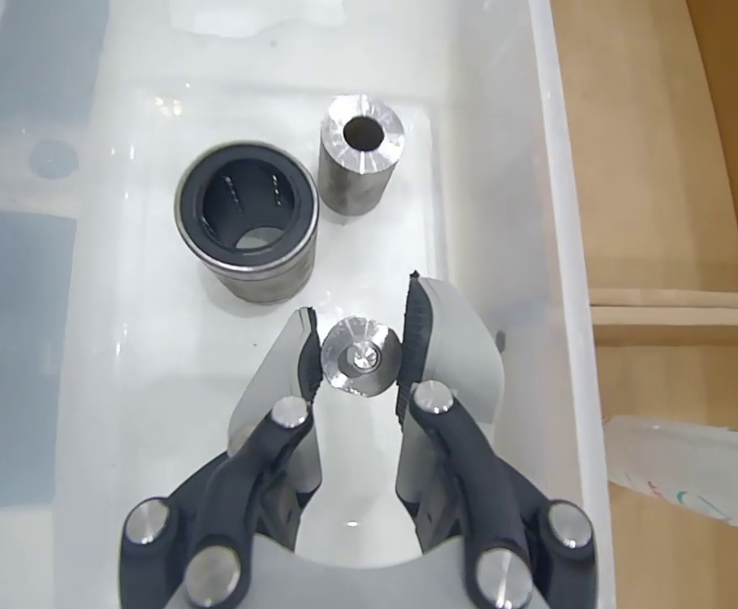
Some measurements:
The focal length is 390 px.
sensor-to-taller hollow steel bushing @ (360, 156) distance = 0.171 m
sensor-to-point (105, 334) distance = 0.191 m
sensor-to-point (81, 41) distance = 0.161 m
